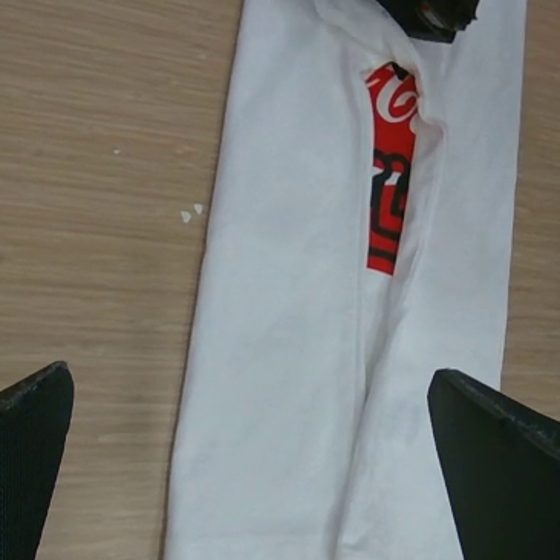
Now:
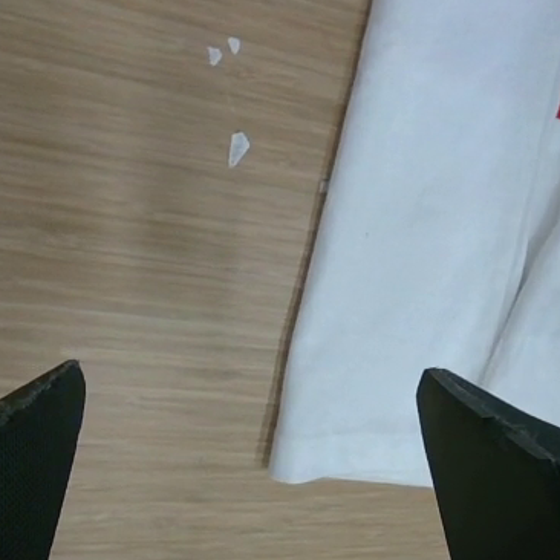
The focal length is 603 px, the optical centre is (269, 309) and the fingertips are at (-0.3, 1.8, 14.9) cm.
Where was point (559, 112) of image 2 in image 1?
[368, 263]
